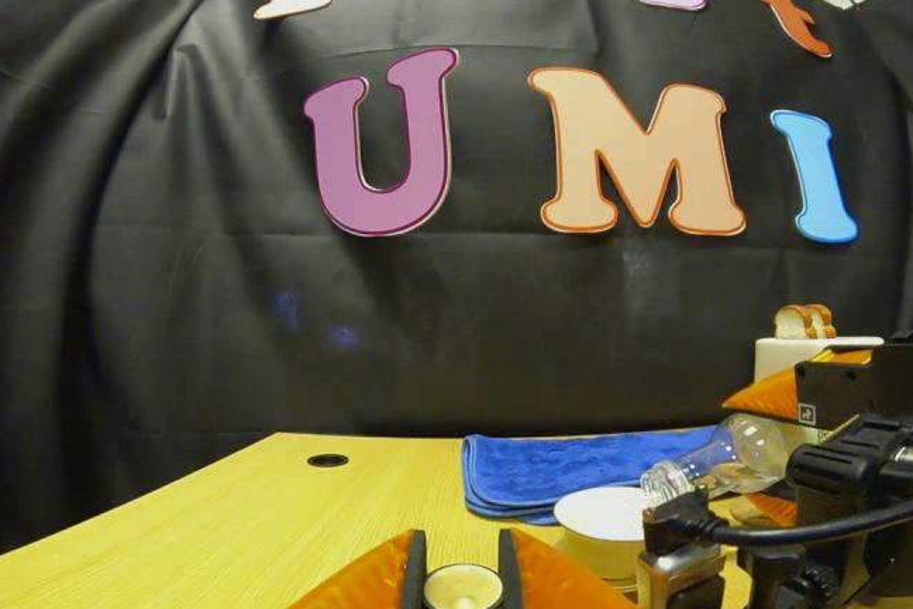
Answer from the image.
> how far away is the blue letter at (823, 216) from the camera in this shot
Estimated at 584 millimetres.
